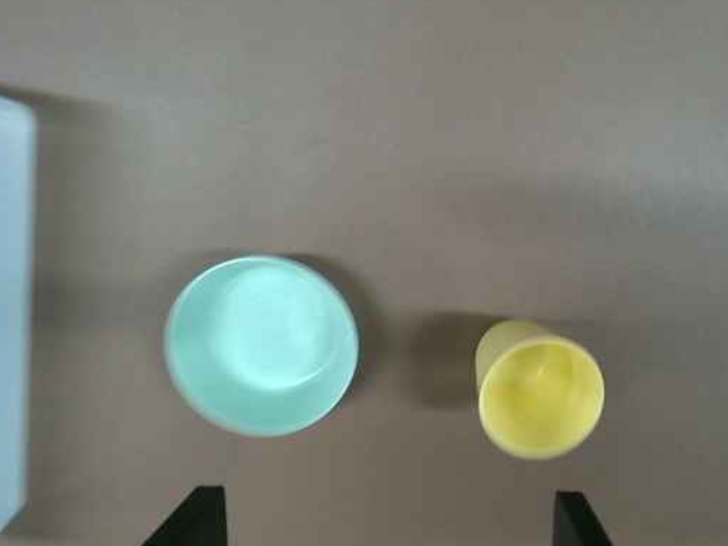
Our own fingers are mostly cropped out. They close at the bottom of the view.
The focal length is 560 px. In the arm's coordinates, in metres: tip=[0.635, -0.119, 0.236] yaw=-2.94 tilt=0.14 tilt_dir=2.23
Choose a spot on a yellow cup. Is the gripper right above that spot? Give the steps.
Yellow cup: at (539, 380)
Spot straight below the gripper: (390, 324)
Offset right in the image ≈ 0.107 m
Offset up in the image ≈ -0.043 m
Image right, in the arm's axes = (cos(yaw), sin(yaw)) = (cos(-2.94), sin(-2.94)) = (-0.980, -0.200)
Image up, in the arm's axes = (-sin(yaw), cos(yaw)) = (0.200, -0.980)
Move = offset right × image right + offset up × image up = 0.107 × (-0.980, -0.200) + (-0.043) × (0.200, -0.980) = (-0.113, 0.021) m
New position = tip + move = (0.635, -0.119) + (-0.113, 0.021) = (0.522, -0.098) m
Length of the move = √((-0.113)² + 0.021²) = 0.115 m
Lined up (within 0.02 m)? 0.115 ≥ 0.02, so no
